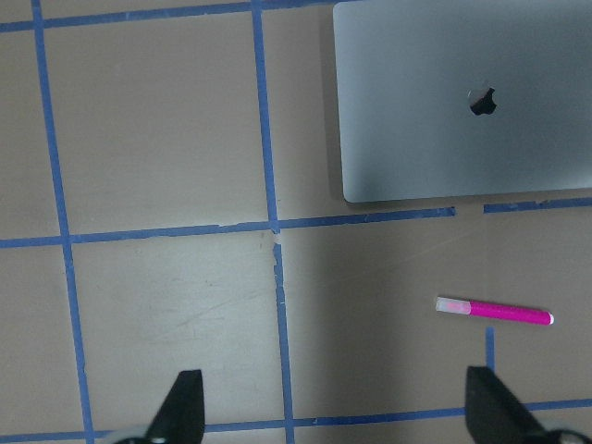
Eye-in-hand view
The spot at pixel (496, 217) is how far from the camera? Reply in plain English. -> It's 48.8 cm away.
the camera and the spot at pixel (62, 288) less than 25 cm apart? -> No
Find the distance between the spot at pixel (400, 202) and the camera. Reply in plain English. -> It's about 48.6 cm away.
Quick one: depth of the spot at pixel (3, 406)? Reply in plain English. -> Its depth is about 51.4 cm.
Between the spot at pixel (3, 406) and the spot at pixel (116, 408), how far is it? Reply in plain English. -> Best guess: 13.8 cm.
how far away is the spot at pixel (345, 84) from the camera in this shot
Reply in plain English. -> Maybe 46.4 cm.
